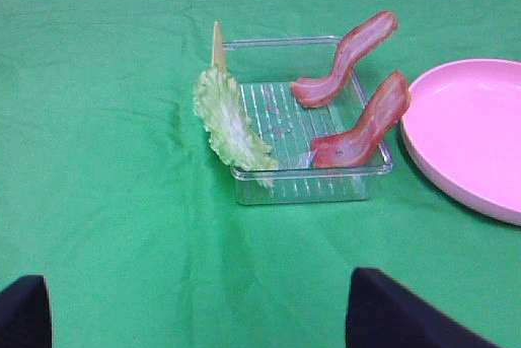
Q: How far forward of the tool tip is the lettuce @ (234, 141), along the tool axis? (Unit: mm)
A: 304 mm
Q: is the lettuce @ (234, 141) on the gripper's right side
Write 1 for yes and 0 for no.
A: 1
